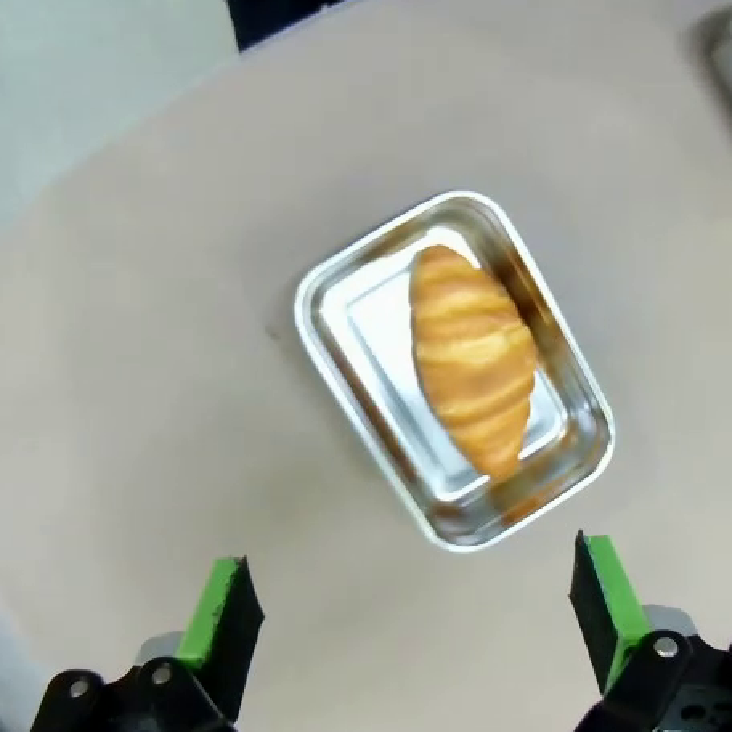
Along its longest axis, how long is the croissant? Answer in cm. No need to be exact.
13 cm
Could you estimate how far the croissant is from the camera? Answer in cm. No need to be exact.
32 cm
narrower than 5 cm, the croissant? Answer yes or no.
No
